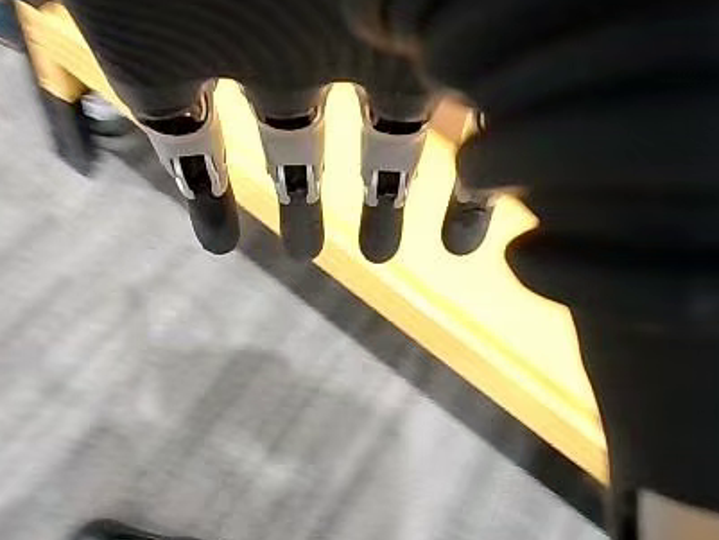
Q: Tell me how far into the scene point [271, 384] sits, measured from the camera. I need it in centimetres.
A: 56.1
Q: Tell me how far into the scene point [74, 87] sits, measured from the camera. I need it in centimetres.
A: 54.1
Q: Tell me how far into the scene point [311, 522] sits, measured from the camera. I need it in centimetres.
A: 51.5
